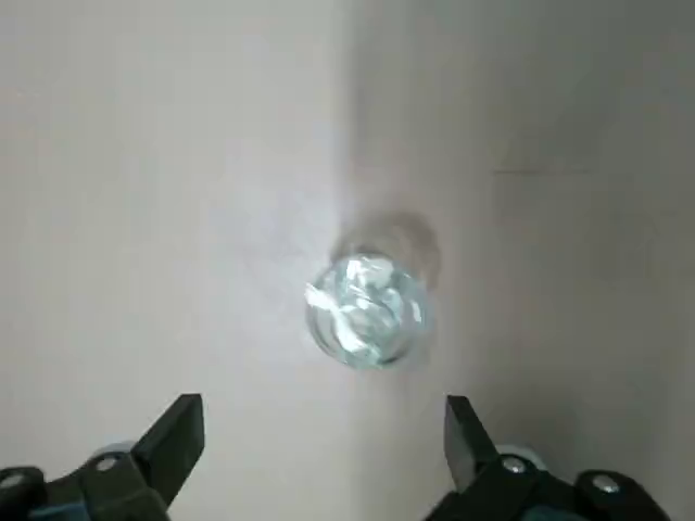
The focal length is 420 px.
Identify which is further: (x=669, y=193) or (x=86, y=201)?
(x=86, y=201)

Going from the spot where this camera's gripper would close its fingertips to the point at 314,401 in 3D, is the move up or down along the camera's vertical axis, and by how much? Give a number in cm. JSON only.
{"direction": "down", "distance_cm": 6.3}

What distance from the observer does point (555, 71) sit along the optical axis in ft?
0.831

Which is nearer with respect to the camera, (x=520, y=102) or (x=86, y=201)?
(x=520, y=102)

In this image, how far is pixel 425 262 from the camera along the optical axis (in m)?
0.303

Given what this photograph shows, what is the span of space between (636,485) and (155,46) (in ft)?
1.075

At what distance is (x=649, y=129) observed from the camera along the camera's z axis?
10.16 inches

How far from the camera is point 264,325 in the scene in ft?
1.098

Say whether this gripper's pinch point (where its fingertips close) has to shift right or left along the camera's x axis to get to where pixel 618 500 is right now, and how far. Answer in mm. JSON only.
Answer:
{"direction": "right", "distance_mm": 63}

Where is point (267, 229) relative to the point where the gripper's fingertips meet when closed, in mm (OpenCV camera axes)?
(-51, -78, 152)

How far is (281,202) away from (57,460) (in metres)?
0.358

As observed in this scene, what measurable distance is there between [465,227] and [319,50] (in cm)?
15.0

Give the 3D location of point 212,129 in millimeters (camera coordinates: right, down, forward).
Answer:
(-94, -94, 289)

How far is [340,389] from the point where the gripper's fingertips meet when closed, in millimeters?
198

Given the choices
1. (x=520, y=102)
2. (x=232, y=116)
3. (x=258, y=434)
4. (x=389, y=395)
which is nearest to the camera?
(x=520, y=102)

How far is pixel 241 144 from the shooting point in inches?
11.41

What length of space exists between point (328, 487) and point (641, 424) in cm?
26.7

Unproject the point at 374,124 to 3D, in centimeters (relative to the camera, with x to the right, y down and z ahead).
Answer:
(1.6, -9.3, 27.6)

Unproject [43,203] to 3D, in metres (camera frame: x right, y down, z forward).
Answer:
(-0.236, -0.049, 0.322)

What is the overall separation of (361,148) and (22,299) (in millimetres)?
313

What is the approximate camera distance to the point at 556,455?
345mm

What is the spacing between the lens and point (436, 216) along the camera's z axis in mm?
291

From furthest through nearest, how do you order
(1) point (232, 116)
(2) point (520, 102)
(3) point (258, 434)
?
1. (3) point (258, 434)
2. (1) point (232, 116)
3. (2) point (520, 102)

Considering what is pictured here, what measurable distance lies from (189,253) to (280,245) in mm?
73

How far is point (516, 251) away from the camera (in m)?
0.292

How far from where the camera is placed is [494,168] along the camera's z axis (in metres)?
0.276

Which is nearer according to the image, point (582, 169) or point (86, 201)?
point (582, 169)
